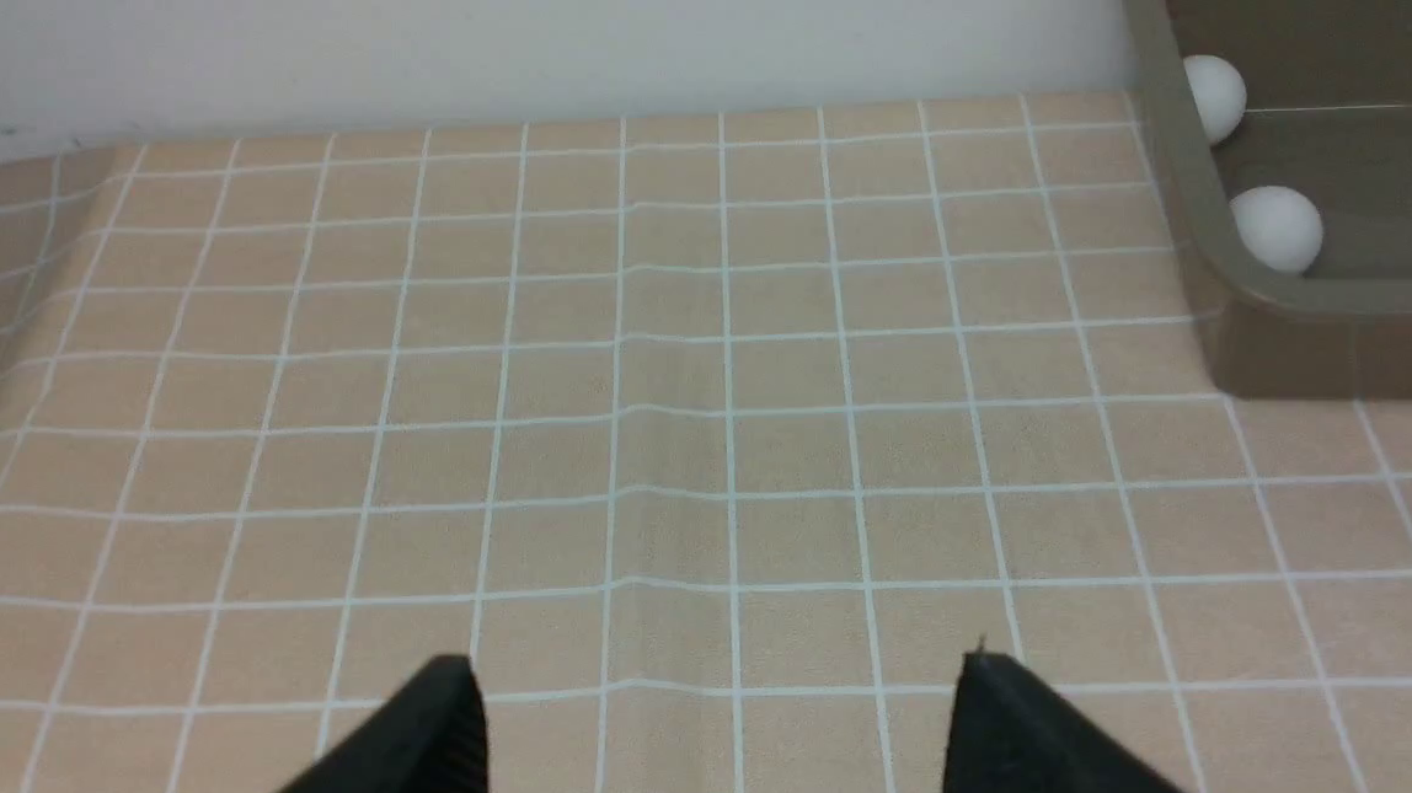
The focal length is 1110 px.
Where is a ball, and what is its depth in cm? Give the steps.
Location: (1273, 210)
Edges: (1246, 192), (1314, 260)
Span in the image = √((1314 − 1246)² + (260 − 192)²) = 96 px
Physical span ≈ 3.7 cm
Distance from the camera = focal length × physical span / span in the image = 1110 × 3.7 / 96 = 42.8 cm
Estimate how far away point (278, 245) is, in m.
0.514
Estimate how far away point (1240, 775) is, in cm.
34.9
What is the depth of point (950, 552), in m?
0.402
